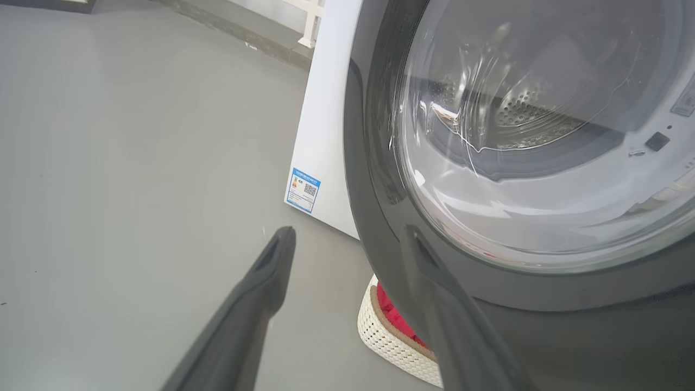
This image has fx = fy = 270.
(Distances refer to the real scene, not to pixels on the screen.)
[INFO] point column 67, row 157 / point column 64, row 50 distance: 444 mm
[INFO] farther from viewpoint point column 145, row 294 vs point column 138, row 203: point column 138, row 203
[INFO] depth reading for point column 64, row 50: 700 mm
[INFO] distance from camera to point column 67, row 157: 530 mm
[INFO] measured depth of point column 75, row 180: 507 mm
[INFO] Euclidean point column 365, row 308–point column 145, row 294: 384 mm
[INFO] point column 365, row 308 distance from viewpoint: 498 mm
